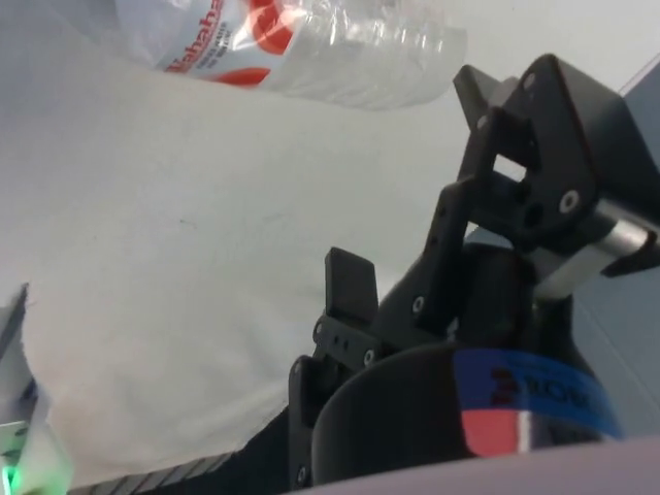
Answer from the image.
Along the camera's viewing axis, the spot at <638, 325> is 787 millimeters out.
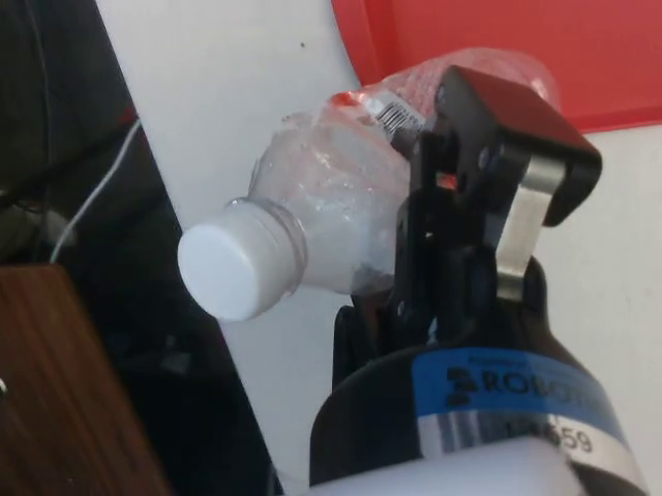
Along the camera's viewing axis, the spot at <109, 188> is 1525 millimeters out.
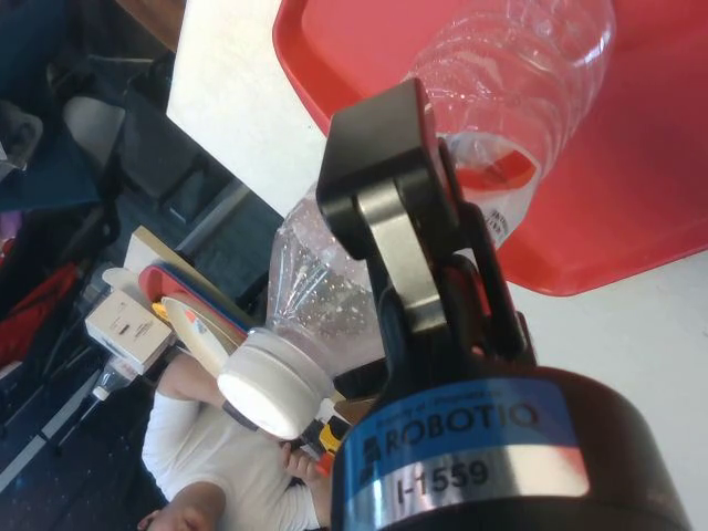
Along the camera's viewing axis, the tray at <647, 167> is 346 millimeters out.
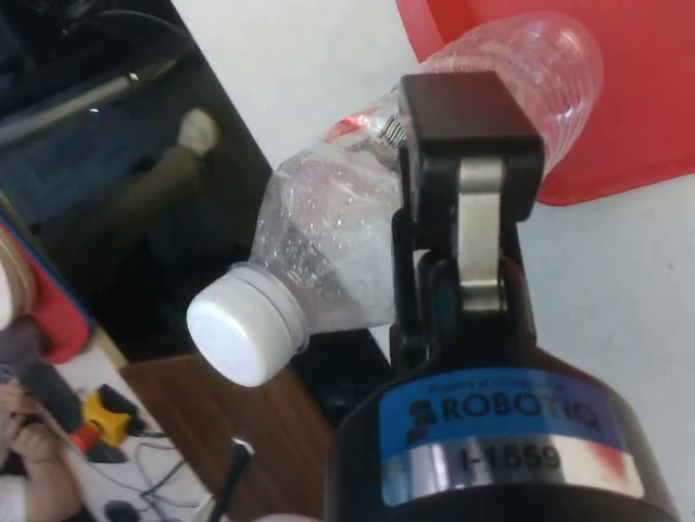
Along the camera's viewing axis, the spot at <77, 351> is 1110 millimeters out.
